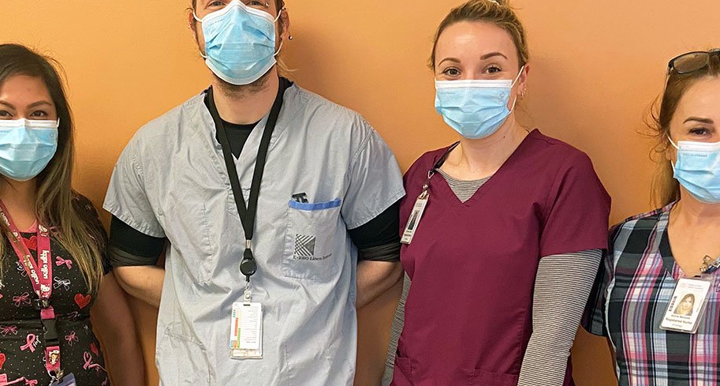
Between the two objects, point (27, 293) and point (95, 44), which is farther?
point (95, 44)

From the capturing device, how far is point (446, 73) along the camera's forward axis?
165cm

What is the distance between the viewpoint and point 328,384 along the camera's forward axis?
1706 millimetres

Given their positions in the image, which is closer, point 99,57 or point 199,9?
point 199,9

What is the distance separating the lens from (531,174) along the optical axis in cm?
162

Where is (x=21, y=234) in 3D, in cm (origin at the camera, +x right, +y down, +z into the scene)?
(-84, 10, 170)

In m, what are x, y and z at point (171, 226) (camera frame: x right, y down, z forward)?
(-0.48, 0.09, 1.76)

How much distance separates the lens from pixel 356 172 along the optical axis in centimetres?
179

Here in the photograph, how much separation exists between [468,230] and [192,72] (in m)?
0.96

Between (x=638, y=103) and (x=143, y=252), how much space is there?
1397 millimetres

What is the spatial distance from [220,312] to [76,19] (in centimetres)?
100

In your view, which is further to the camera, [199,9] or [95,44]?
[95,44]

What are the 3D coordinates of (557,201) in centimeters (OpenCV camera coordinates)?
(43, 2, 158)

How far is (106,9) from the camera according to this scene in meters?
2.03

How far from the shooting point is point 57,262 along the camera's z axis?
1.71 meters

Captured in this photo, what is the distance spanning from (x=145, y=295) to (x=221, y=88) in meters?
0.63

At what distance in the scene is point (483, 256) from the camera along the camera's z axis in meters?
1.58

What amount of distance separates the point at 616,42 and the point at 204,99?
1.11m

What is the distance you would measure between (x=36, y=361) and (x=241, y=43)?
0.91m

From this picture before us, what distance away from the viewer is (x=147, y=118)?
2061 millimetres

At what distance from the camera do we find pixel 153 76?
205cm
